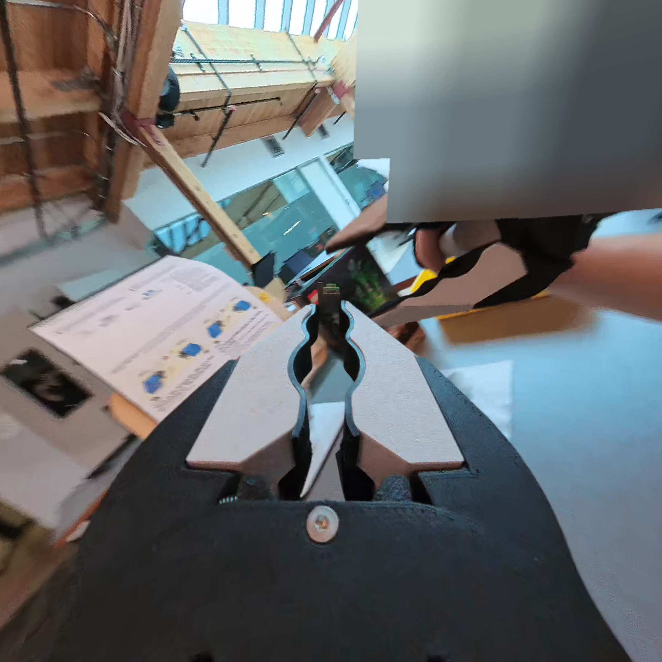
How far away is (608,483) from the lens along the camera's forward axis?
0.836 feet

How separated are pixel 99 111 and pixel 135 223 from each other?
1445mm

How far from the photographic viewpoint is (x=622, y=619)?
0.642 ft

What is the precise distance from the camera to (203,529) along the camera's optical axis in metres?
0.05

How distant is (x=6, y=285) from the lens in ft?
10.54

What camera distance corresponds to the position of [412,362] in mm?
94

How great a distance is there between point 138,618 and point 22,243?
5.05 metres

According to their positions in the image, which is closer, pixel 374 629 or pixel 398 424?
pixel 374 629

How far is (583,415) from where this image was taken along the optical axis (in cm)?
31.2

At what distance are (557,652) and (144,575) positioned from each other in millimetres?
61

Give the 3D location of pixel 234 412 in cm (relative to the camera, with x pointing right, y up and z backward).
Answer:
(-2.6, -2.2, -7.7)

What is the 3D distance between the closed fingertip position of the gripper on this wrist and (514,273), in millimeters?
108

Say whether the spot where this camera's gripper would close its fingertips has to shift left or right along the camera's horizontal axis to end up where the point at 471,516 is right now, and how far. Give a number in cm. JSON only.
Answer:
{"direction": "right", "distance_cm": 2.8}

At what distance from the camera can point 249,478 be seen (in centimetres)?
6.1

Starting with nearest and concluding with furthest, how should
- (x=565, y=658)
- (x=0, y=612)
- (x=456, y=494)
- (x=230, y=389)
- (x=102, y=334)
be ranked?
1. (x=565, y=658)
2. (x=456, y=494)
3. (x=230, y=389)
4. (x=102, y=334)
5. (x=0, y=612)

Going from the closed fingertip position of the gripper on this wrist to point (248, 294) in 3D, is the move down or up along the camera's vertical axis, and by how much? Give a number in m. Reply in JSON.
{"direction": "up", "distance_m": 0.060}

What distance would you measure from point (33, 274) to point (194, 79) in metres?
3.08

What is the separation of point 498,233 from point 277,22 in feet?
23.44

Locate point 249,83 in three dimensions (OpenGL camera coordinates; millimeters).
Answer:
(-1183, 3574, -4013)

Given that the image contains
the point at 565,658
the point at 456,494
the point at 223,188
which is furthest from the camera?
the point at 223,188

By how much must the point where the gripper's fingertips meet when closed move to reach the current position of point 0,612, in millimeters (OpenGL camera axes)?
(-3641, -3109, -2904)

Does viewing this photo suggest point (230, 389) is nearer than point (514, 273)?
Yes

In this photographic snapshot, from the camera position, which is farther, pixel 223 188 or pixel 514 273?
pixel 223 188

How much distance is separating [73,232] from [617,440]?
5162 millimetres

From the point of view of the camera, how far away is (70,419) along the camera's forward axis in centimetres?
328.9

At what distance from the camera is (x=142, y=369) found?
1.439ft

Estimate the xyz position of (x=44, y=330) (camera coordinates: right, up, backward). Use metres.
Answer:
(-0.482, 0.000, -0.467)
